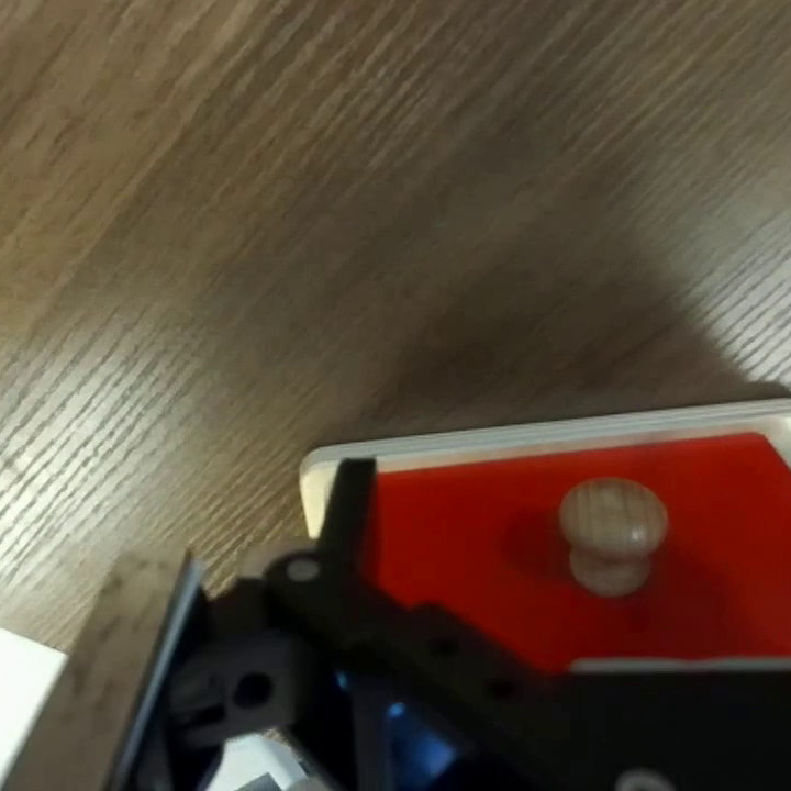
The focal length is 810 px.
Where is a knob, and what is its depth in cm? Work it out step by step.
Position in the image: (613, 521)
Edges: (613, 478), (613, 597)
Span in the image = 597 − 478 = 119 px
Physical span ≈ 2.5 cm
Depth = focal length × physical span ÷ span in the image = 810 × 2.5 ÷ 119 = 17.0 cm
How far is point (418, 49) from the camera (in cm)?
17.1
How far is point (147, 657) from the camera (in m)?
0.094
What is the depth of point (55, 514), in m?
0.234
